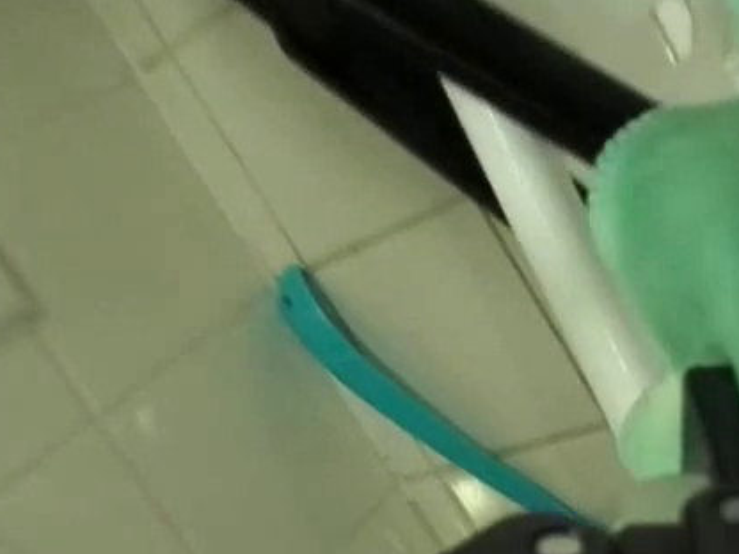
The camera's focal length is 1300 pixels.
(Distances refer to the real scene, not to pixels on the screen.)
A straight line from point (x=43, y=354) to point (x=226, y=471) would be 9.6 centimeters long.
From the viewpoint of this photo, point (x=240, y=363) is 60.0 centimeters away.
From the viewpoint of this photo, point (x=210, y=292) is 59.7 centimeters away.
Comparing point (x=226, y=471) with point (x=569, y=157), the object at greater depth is point (x=226, y=471).
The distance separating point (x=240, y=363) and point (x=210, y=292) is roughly 3.5 centimeters.
